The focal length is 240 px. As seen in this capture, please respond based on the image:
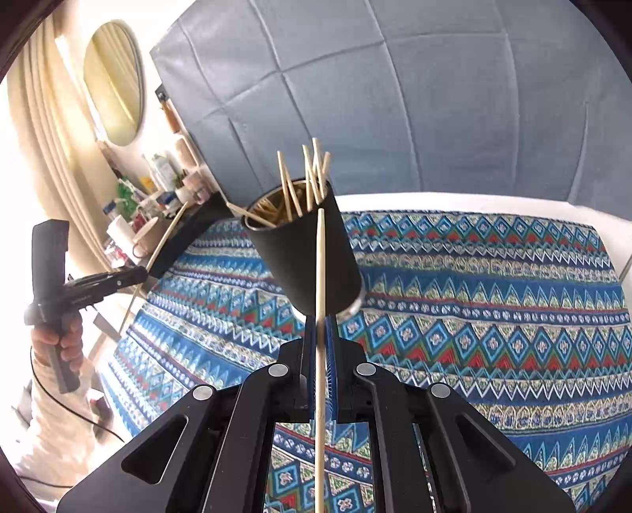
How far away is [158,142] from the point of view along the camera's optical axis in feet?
2.084

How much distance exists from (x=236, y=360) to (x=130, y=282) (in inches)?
7.29

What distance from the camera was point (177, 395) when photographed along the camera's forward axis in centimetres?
30.2

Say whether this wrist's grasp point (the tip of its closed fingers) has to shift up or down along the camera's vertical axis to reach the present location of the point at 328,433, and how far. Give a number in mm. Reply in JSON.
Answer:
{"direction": "down", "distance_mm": 147}

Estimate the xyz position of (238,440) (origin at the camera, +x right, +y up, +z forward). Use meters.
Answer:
(-0.020, -0.045, 0.048)

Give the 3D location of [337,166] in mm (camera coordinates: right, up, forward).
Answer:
(46, 205, 489)

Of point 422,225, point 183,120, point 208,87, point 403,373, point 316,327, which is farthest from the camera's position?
point 183,120

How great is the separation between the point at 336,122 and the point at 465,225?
300mm

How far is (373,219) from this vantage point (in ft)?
1.460

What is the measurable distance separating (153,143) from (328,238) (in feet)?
2.664

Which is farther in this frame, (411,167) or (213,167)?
(213,167)

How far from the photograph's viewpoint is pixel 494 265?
0.281 meters

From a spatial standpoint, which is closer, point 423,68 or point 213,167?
point 423,68

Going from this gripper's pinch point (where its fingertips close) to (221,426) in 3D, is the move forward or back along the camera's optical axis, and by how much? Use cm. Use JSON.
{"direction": "back", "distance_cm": 6.7}

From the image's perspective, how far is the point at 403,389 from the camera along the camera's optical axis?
0.065m

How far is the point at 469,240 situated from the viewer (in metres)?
0.334

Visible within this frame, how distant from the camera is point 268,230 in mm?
226

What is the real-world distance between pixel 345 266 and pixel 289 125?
0.349 m

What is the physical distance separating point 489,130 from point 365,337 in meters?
0.392

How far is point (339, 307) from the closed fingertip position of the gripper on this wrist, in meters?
0.185

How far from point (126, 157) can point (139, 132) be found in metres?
0.232

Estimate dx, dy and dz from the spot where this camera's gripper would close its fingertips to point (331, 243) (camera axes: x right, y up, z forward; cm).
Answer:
(1.5, 5.7, 12.5)

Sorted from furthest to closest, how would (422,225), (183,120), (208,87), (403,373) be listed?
(183,120) > (208,87) > (422,225) > (403,373)

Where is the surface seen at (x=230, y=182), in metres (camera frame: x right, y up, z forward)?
(-0.252, 0.240, 0.666)

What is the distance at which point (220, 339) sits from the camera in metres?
0.361

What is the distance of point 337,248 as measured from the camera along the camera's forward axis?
264mm

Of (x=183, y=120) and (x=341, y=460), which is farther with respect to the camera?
(x=183, y=120)
